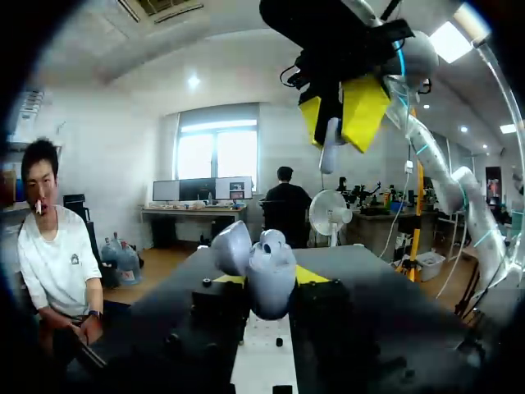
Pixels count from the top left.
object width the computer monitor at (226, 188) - 31 cm
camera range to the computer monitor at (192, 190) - 246 cm
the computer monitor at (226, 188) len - 54 cm
